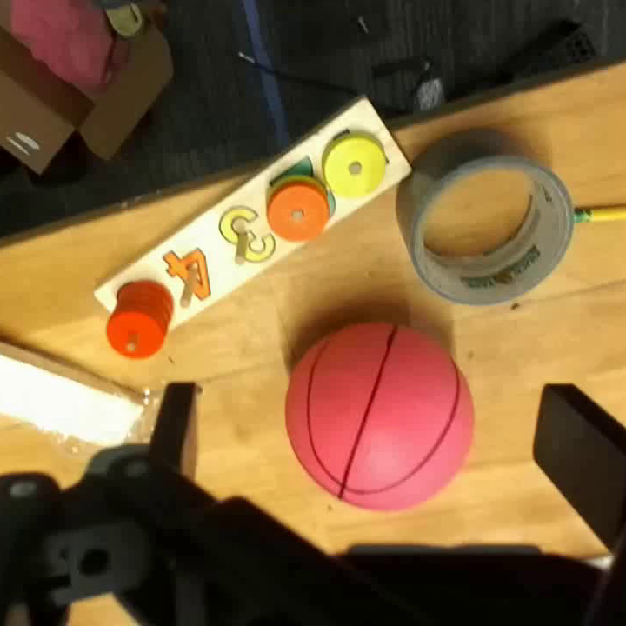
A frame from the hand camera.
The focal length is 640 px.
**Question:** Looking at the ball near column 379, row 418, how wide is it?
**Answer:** 11.3 cm

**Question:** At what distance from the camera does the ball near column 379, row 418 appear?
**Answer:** 36.3 cm

